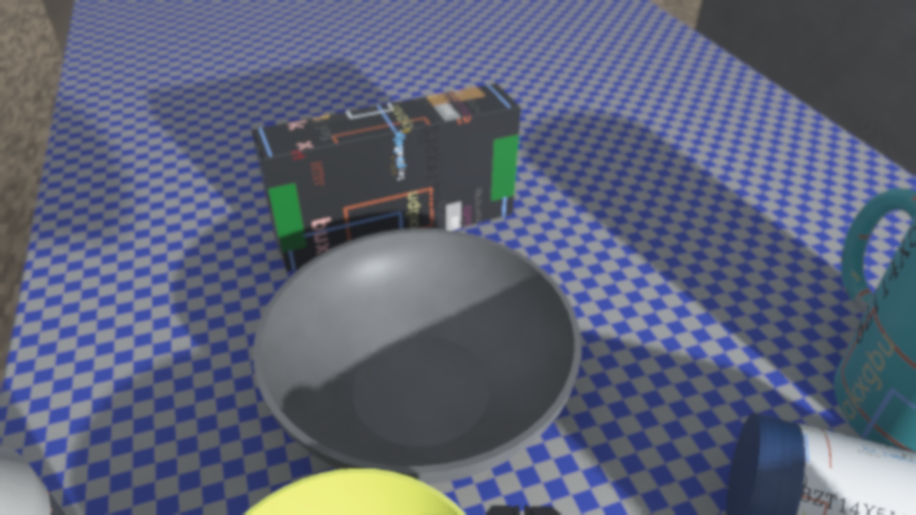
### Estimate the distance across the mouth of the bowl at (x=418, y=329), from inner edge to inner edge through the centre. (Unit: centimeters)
13.1

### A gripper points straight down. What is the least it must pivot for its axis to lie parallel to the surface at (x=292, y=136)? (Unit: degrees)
90

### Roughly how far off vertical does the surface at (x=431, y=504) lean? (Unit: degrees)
5

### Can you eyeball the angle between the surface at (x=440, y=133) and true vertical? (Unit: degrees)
0

